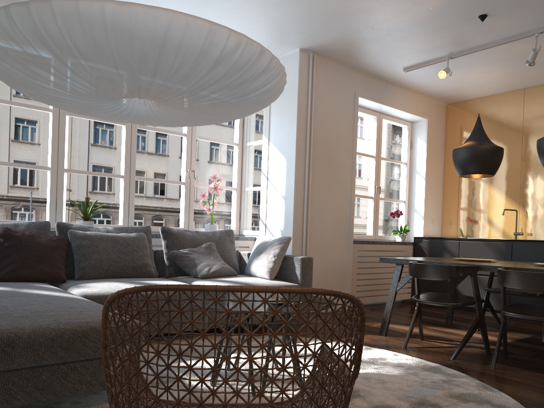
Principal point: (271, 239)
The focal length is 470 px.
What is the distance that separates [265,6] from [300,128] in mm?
1292

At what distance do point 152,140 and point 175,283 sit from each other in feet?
171

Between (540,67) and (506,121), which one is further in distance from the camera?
(506,121)

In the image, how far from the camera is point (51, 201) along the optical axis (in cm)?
429

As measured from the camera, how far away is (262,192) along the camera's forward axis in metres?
5.31

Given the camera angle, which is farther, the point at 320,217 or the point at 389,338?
the point at 320,217

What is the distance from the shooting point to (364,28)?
436cm

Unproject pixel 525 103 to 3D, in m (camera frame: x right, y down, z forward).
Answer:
(3.16, -1.69, 5.86)

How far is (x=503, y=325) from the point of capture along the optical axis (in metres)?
3.30

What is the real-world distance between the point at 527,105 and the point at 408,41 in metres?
2.22

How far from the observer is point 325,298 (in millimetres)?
1143

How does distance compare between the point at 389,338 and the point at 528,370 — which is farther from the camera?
the point at 389,338

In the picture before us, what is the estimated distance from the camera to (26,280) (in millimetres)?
3332

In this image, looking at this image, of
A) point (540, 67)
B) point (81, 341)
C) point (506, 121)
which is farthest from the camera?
point (506, 121)

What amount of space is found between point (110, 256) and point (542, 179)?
16.5 feet

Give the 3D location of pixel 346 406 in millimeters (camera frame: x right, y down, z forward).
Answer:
(199, 448, 1259)

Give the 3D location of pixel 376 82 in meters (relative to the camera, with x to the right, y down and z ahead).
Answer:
(1.26, -1.90, 5.69)

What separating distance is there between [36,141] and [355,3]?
55945mm

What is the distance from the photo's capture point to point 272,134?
17.1 ft

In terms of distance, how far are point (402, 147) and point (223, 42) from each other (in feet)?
90.9

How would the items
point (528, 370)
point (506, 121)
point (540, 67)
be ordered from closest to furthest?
point (528, 370), point (540, 67), point (506, 121)

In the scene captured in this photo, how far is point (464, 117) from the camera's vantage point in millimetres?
6478

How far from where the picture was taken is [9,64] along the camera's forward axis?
6.40ft
